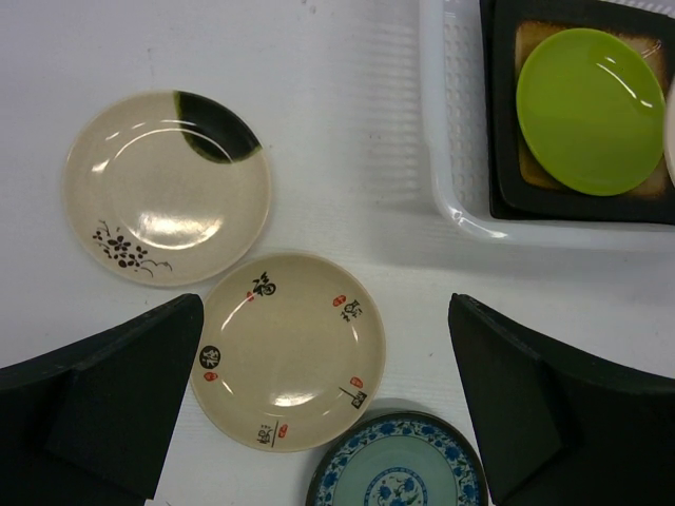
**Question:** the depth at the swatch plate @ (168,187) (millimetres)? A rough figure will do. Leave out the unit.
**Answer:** 318

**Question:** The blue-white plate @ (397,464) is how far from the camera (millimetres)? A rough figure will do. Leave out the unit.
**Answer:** 330

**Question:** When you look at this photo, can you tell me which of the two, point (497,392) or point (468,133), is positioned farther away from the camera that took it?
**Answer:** point (468,133)

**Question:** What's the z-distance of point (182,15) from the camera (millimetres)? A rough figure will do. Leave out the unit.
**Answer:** 336

